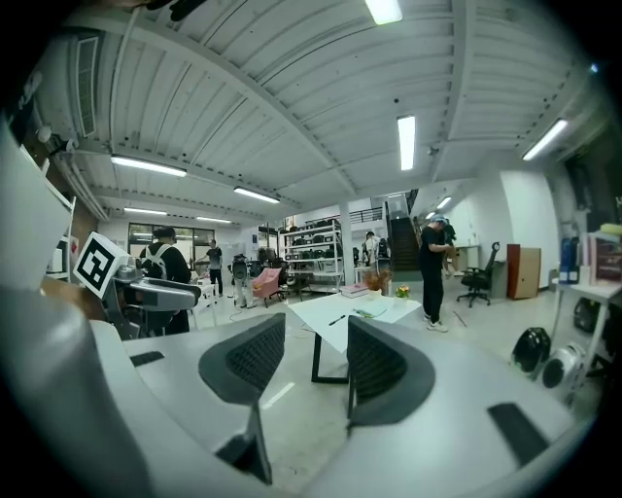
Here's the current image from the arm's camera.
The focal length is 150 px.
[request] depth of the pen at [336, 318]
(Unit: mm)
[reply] Roughly 794 mm
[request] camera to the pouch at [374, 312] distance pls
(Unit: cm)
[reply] Roughly 80.9 cm
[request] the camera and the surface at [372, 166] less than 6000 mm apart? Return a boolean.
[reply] True
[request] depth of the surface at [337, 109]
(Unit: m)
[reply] Roughly 1.371 m
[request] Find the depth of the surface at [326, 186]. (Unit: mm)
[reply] Roughly 3429 mm
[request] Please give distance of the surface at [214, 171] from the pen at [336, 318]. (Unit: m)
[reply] Roughly 3.155 m
